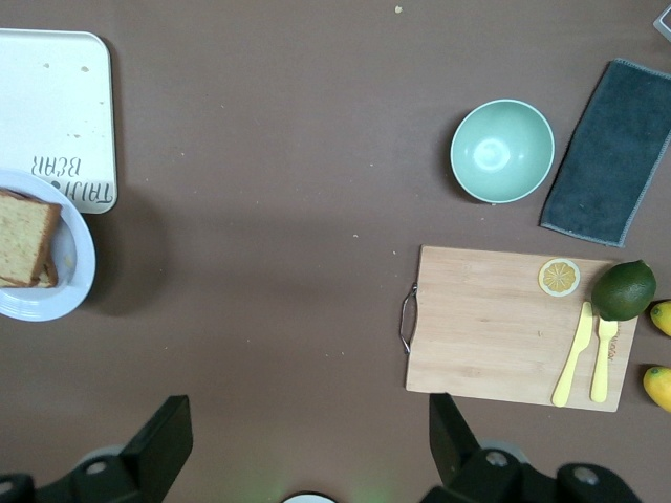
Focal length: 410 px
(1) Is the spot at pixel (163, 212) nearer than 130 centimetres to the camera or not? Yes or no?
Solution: Yes
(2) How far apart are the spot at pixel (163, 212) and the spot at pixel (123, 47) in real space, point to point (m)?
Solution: Estimated: 0.247 metres.
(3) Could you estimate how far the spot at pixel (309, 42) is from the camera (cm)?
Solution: It's 57.1 centimetres away.
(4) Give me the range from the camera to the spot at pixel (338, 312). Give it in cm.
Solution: Somewhere near 64.3 centimetres.
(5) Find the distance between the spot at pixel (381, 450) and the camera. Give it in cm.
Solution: I'd say 68.2 centimetres.
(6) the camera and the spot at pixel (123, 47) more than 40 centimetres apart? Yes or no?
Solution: Yes
